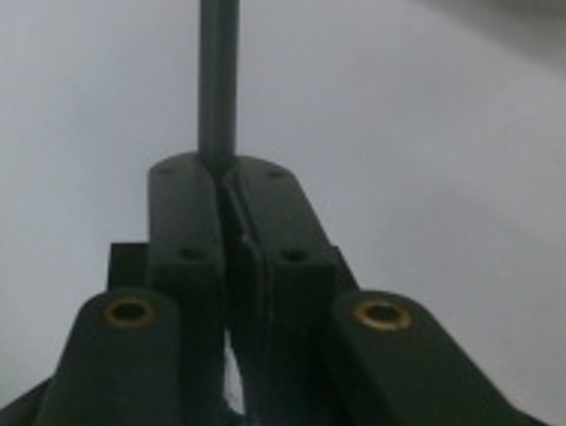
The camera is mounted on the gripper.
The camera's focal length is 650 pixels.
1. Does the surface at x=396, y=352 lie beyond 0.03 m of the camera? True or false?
true
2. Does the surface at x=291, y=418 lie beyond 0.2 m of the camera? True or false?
false
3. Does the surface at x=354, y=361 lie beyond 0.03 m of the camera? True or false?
true
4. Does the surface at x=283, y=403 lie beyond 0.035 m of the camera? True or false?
true
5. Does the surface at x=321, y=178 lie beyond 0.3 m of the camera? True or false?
false
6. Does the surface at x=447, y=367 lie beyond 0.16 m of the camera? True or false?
false
